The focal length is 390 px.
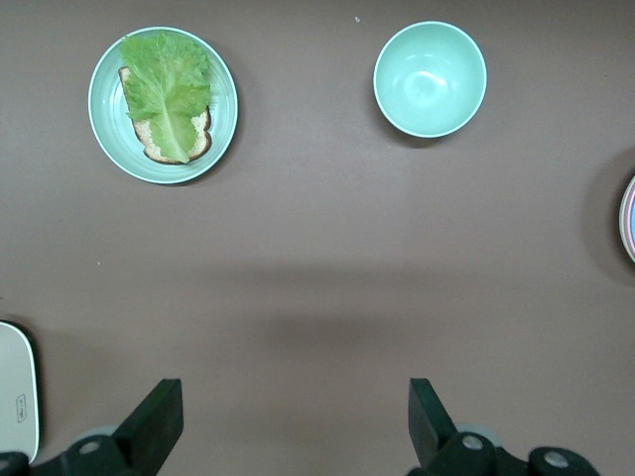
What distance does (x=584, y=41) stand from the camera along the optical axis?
0.492 meters

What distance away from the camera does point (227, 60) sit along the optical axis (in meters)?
0.513

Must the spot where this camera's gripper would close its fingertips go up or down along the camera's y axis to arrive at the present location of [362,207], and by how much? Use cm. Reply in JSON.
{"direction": "up", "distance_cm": 11.0}

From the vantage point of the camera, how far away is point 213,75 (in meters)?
0.505

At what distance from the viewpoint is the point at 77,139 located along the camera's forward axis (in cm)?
53.3

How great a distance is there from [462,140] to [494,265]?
0.177 m

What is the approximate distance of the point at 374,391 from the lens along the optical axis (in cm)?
55.7

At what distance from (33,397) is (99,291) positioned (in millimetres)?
187

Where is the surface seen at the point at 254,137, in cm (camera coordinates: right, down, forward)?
(-9.0, -14.3, 52.3)

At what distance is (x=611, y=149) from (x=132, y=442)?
62.0 cm

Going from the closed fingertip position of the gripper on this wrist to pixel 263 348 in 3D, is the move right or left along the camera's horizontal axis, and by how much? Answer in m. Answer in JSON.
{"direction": "left", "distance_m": 0.072}

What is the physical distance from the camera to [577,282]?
0.528 meters

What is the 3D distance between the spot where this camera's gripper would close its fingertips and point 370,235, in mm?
382

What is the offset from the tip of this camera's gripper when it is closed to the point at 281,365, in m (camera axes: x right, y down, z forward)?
(-0.047, 0.117, 0.394)

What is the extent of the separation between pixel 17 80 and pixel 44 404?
0.473 m

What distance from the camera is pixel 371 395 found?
21.98 inches

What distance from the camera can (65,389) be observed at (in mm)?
578

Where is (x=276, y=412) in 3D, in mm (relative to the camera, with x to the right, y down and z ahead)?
(-66, 252, 568)

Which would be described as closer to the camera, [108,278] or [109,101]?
[109,101]

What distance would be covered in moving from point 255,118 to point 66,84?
26.5 cm

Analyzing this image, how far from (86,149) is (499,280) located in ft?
1.983

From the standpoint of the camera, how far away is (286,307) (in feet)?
1.797

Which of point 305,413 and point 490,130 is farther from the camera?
point 305,413

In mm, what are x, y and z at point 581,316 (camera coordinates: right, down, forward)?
(366, 104, 534)
